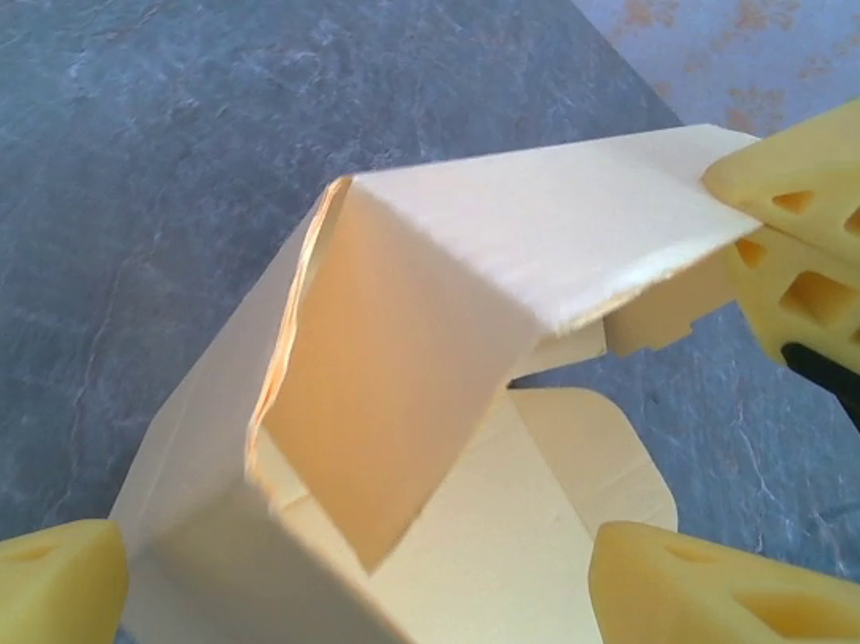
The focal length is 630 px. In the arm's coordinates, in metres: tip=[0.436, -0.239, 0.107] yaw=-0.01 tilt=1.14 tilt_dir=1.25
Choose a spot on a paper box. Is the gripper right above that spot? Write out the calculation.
Paper box: at (405, 397)
Where the gripper would land: (357, 549)
Error right in the image ~ -0.006 m, after correcting for the viewing angle (in raw pixels, the point is right of the landing spot)
Error up in the image ~ 0.014 m
Image right, in the arm's axes = (cos(yaw), sin(yaw)) = (cos(-0.01), sin(-0.01)) = (1.000, -0.010)
Image up, in the arm's axes = (-sin(yaw), cos(yaw)) = (0.010, 1.000)
Move = error right * image right + error up * image up = -0.006 * (1.000, -0.010) + 0.014 * (0.010, 1.000) = (-0.006, 0.014) m
Target = tip + move = (0.436, -0.239) + (-0.006, 0.014) = (0.430, -0.225) m
Length of the move = sqrt((-0.006)**2 + 0.014**2) = 0.015 m
Lined up (within 0.02 m)? 0.015 < 0.02, so yes
